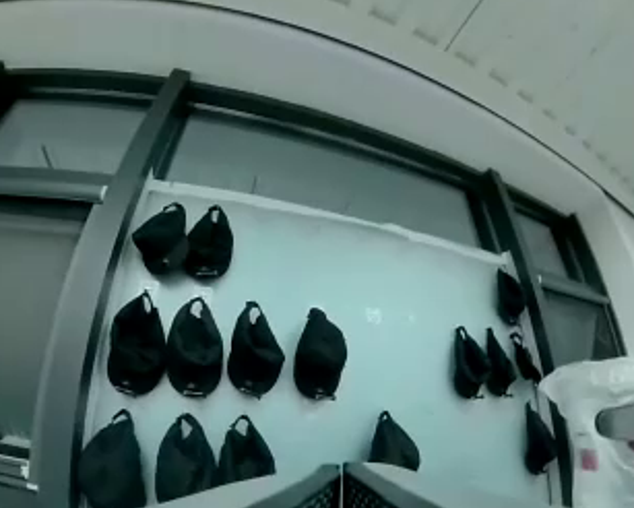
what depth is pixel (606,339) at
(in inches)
57.3 in
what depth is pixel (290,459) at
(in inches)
28.4 in
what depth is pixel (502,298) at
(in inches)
49.1 in
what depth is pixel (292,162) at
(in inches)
56.4 in
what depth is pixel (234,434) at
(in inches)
26.3 in
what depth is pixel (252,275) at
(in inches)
38.7 in
